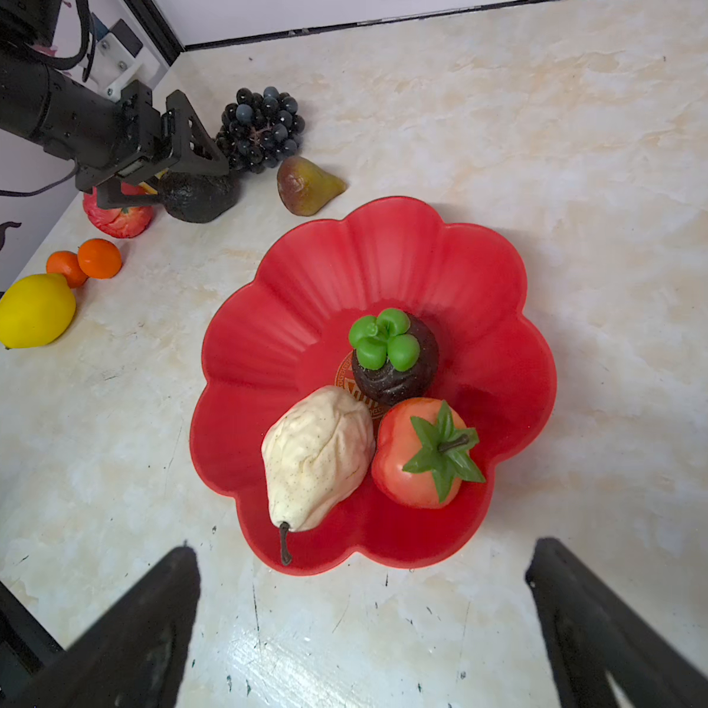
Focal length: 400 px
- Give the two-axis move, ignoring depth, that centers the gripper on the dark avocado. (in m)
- left: 0.189 meters; up: 0.021 meters
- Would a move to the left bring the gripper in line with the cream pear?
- yes
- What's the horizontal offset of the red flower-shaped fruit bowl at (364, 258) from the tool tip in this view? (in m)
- left: 0.003 meters
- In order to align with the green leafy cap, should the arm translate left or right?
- right
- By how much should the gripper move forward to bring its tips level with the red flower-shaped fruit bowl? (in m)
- approx. 0.269 meters
